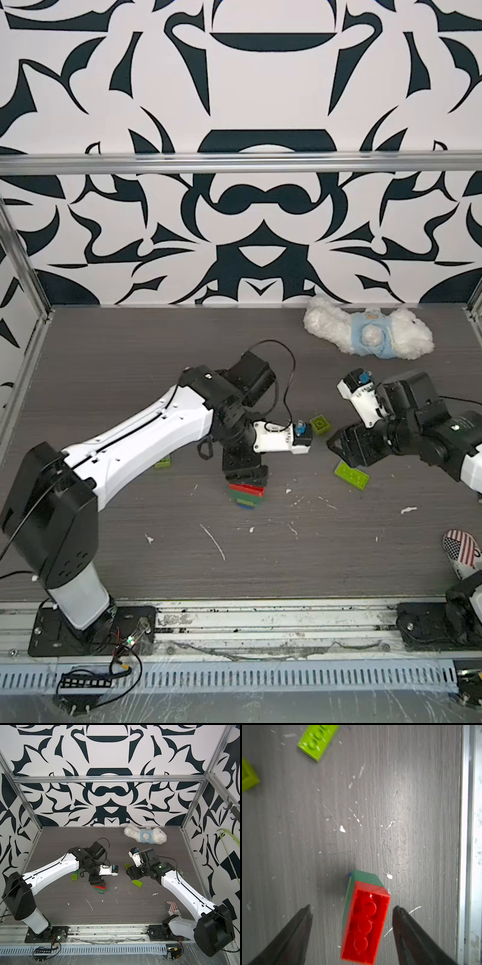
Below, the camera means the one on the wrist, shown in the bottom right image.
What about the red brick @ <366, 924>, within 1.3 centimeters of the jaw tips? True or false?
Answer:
false
